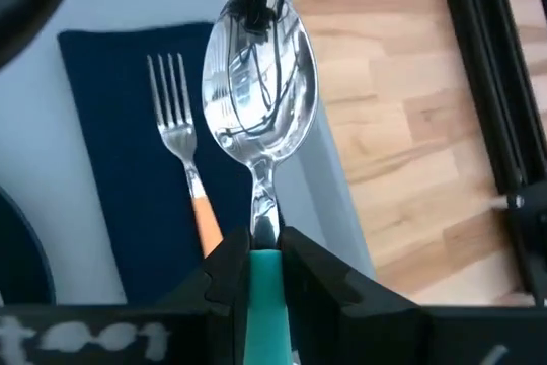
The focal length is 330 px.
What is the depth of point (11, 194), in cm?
19.0
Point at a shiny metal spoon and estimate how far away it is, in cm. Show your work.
Location: (259, 71)
Opposite edges: (259, 32), (259, 248)
Apparent size = 248 - 32 = 216 px
Real size ≈ 7.4 cm
Depth = focal length * real size / apparent size = 330 * 7.4 / 216 = 11.3 cm
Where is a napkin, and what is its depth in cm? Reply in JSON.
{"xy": [140, 178], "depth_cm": 21.3}
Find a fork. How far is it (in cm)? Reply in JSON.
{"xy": [176, 127], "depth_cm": 22.7}
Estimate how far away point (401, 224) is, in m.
0.304
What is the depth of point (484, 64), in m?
0.360
